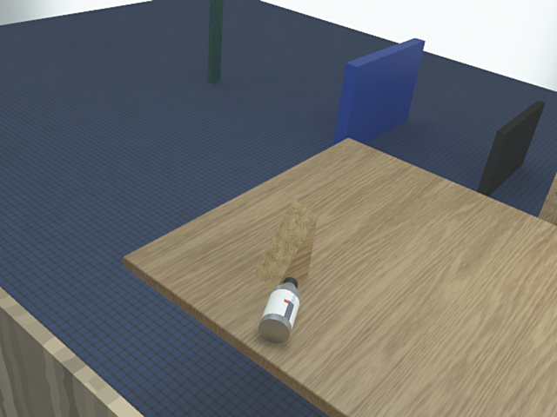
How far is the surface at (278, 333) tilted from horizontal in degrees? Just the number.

90

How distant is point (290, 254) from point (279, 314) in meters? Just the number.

0.16

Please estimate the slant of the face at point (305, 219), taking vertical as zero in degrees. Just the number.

30

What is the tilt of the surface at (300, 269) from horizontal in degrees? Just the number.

90

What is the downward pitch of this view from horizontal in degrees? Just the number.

33

